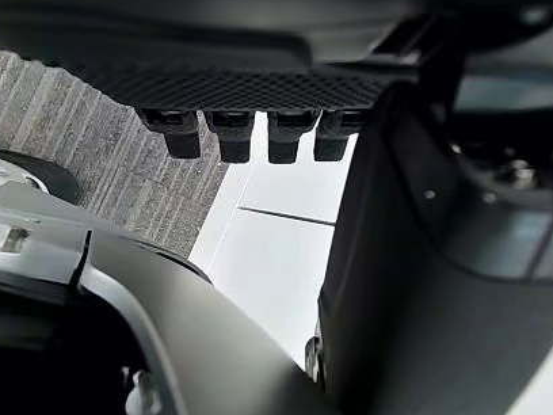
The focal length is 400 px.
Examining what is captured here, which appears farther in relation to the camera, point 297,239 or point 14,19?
point 297,239

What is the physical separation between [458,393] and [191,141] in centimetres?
10.7

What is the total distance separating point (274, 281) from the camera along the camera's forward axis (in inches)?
16.36

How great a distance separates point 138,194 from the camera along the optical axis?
0.605 meters

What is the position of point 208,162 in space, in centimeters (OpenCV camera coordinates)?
(-11.0, -7.3, 65.4)

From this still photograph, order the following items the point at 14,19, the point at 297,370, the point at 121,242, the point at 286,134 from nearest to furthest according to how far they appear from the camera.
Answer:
1. the point at 14,19
2. the point at 297,370
3. the point at 121,242
4. the point at 286,134

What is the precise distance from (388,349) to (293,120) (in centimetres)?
7.6

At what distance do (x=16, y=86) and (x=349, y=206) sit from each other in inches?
23.26

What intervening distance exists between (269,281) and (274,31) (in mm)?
387

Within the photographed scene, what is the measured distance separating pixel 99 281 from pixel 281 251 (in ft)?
1.153

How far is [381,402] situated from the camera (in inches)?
2.52

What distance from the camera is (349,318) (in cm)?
6.5

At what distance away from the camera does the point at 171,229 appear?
63.3 cm

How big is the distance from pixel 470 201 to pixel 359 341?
2.9 cm

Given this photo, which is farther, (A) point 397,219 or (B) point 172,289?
(B) point 172,289

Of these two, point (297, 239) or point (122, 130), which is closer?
point (297, 239)

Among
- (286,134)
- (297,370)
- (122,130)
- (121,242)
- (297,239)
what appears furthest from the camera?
(122,130)

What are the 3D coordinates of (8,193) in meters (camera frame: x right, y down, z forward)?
(-0.102, -0.005, 0.152)

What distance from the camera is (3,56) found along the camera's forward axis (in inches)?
20.04

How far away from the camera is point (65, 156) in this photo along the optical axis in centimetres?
55.2

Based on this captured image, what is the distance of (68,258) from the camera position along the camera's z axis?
87 millimetres

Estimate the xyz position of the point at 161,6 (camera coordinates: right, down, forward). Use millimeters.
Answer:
(-13, -22, 46)

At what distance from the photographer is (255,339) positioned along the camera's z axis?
0.259 feet
